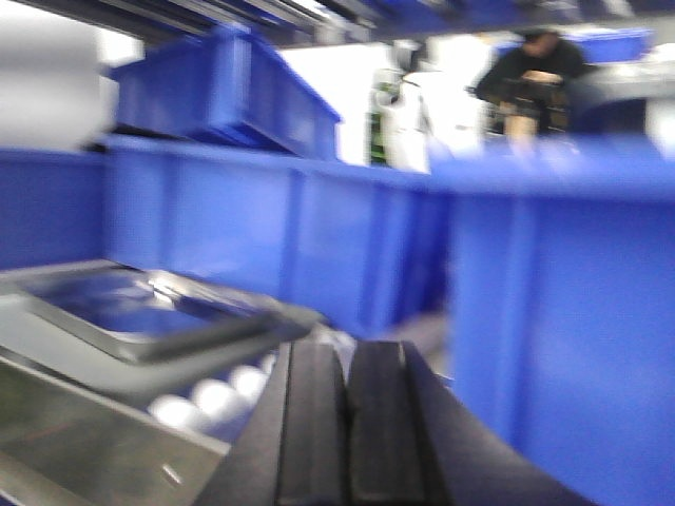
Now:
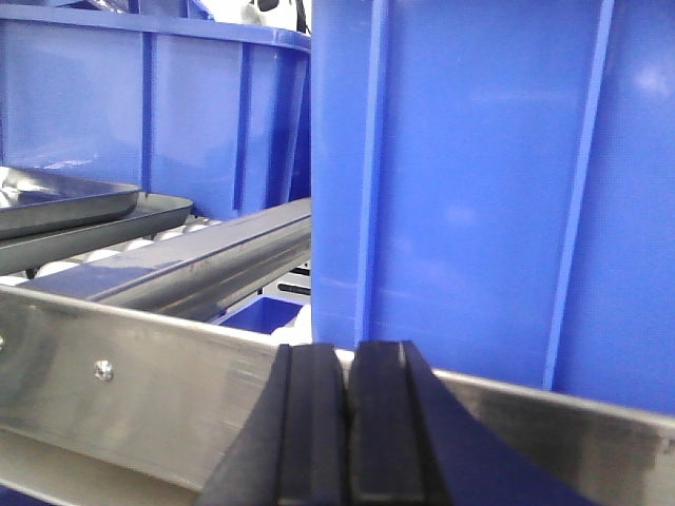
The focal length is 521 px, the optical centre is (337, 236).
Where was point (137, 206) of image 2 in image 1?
[275, 315]
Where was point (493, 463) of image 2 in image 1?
on the gripper
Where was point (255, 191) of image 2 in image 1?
[383, 306]
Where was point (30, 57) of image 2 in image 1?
[195, 183]
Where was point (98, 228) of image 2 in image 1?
[245, 341]
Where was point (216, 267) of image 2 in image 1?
hidden
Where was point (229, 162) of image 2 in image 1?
[359, 281]
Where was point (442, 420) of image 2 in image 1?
on the gripper
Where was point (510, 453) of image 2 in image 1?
on the gripper
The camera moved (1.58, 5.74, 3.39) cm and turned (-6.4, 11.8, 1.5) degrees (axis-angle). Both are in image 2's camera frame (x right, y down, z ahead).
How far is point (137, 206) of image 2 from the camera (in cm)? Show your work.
Match in image 1: (275, 315)
Lens distortion: small
Without the rotation = (275, 315) rotated by (6.4, -11.8, -1.5) degrees = (165, 261)
Disparity in y = 261 - 206 = 55 px
Pixels from centre = 261 - 236 = 25 px
Depth = (focal length * move down - pixels from centre * move ahead) / disparity = (521 * 5.74 - 25 * 3.39) / 55 = (2990.54 - 84.75) / 55 = 2905.79 / 55 = 52.8 cm
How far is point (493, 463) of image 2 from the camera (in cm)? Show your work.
Match in image 1: it moves with the camera, so can't triangulate
Estimated depth ≈ 7.1 cm
